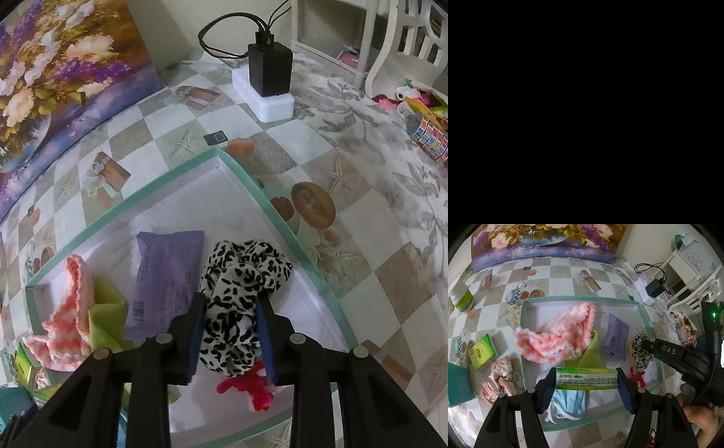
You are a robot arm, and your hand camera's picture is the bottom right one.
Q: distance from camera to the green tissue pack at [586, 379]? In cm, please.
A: 9.8 centimetres.
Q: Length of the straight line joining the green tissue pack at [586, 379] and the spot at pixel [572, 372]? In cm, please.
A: It comes to 1.5 centimetres.
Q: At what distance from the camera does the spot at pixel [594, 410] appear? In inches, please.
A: Around 6.8 inches.
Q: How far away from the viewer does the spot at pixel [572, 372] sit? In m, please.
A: Roughly 0.099 metres from the viewpoint.
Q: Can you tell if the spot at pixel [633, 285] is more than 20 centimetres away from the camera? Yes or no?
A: Yes.
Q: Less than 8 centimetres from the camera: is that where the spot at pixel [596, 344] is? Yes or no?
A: No.
